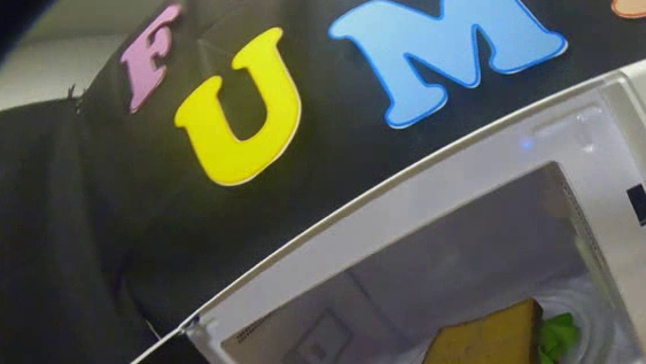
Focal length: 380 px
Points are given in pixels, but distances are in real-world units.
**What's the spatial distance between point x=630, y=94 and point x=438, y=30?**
54.1 centimetres

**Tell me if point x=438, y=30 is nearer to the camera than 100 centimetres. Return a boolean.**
true

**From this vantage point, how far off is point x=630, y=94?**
11.8 centimetres

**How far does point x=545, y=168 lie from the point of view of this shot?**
16.4 centimetres

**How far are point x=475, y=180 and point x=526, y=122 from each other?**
4.1 centimetres

